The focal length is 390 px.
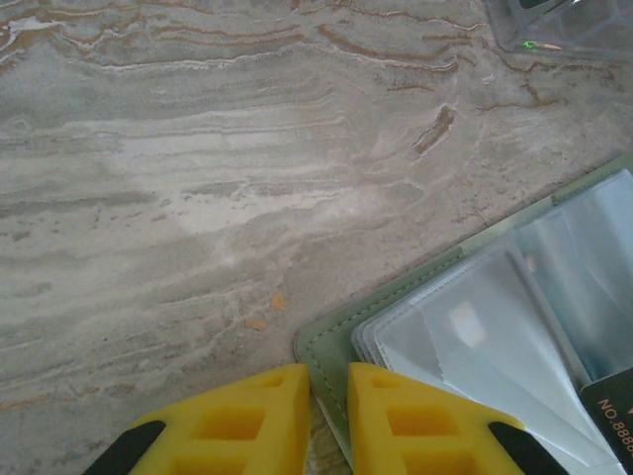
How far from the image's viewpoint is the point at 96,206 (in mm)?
89

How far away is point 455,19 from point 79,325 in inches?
6.19

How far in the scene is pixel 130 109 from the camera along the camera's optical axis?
0.097 metres

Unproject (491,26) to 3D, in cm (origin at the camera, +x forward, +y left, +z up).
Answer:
(15.1, -6.7, 8.3)

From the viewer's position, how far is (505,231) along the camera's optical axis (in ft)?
0.416

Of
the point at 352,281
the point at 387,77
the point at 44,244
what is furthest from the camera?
the point at 387,77

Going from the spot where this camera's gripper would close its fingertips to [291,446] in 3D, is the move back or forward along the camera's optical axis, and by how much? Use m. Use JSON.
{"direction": "back", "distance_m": 0.030}

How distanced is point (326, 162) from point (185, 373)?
6.6 cm

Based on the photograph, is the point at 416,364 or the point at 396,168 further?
the point at 396,168

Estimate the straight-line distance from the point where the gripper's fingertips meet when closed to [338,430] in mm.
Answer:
12

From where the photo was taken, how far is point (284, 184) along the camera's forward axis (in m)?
0.106

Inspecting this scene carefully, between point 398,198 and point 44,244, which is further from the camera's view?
point 398,198

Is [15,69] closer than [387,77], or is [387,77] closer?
[15,69]

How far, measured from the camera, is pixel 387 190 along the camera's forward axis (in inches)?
4.58

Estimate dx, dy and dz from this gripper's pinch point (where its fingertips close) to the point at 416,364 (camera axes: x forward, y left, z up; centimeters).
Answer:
(0.1, -2.2, 0.4)

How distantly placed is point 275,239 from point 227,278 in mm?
16

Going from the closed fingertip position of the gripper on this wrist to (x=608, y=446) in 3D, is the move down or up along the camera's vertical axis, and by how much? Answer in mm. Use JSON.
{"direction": "down", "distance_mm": 25}

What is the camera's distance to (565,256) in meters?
0.130

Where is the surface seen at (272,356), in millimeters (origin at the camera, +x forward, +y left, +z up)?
(94, 12, -29)

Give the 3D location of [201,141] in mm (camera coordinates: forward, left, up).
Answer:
(101, 31, 25)

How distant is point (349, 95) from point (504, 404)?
98 millimetres

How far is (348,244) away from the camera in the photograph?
10.8cm

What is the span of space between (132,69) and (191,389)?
8.1cm

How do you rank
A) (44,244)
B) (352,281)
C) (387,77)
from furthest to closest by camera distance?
1. (387,77)
2. (352,281)
3. (44,244)

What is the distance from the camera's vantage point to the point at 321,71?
0.119 m

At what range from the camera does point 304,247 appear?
10.4cm

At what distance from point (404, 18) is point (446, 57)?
0.067ft
